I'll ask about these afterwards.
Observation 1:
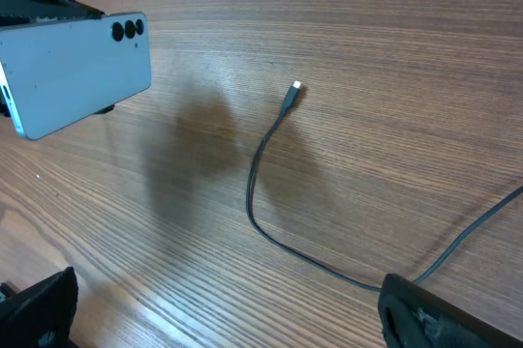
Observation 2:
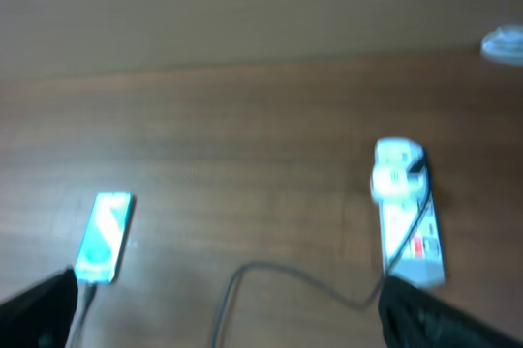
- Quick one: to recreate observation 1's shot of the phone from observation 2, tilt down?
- yes
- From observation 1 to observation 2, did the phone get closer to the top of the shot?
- no
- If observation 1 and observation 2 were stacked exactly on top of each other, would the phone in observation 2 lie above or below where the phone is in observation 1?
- below
